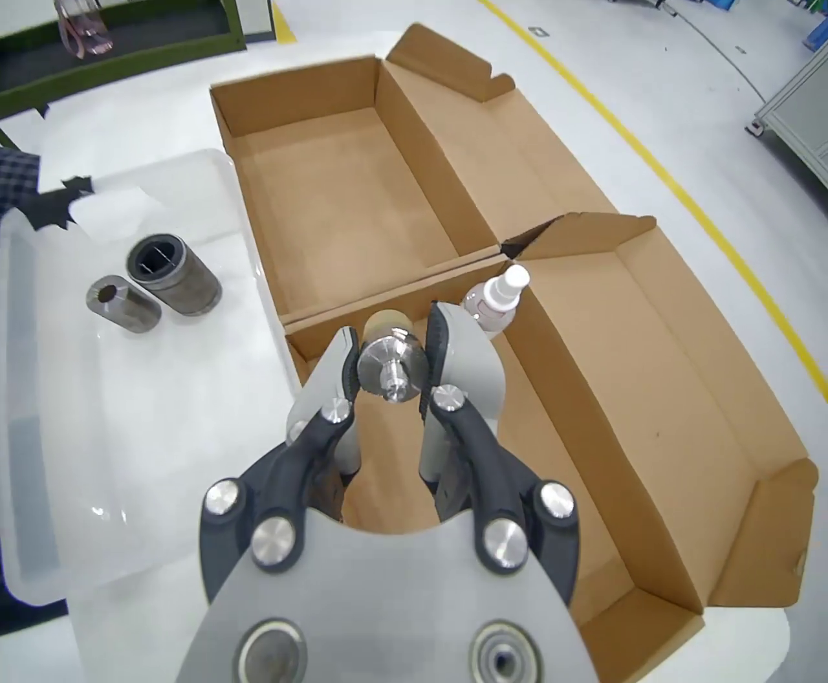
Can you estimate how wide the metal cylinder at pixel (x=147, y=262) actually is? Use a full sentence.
The true width of the metal cylinder at pixel (x=147, y=262) is 0.05m.
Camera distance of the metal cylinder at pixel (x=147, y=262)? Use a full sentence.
The camera is separated from the metal cylinder at pixel (x=147, y=262) by 0.26m.
